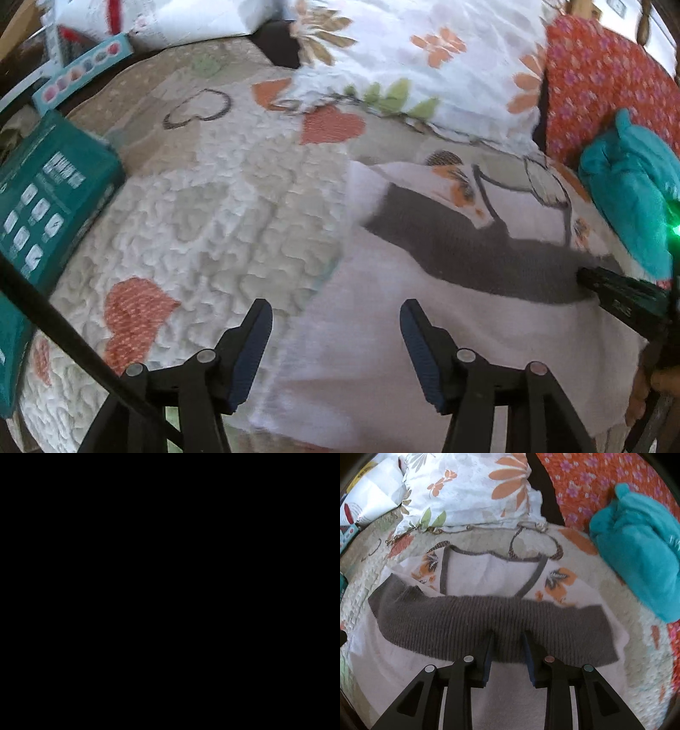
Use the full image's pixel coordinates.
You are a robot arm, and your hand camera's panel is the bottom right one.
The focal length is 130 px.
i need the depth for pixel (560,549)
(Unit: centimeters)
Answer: Approximately 21.7 centimeters.
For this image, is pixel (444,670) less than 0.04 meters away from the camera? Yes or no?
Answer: No.
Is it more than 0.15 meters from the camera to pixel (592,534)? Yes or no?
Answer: Yes.
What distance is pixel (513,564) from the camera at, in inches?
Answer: Approximately 7.5 inches.
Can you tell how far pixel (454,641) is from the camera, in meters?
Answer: Approximately 0.114 meters.
